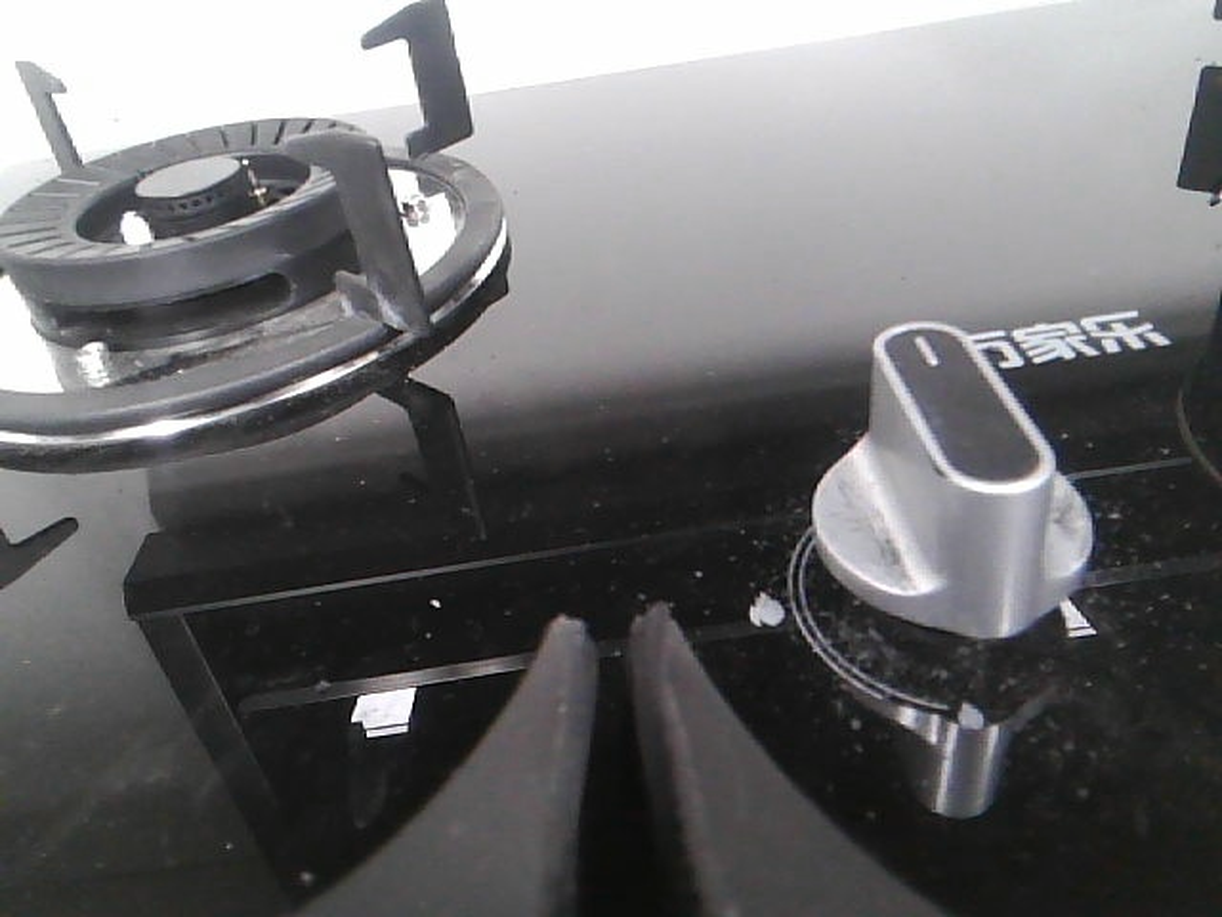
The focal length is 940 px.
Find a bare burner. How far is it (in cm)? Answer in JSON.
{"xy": [193, 230], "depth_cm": 30.6}
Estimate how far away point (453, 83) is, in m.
0.344
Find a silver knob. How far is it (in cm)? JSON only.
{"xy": [949, 501], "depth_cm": 12.9}
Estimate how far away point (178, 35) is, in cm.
52.3
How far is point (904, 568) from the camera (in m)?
0.143
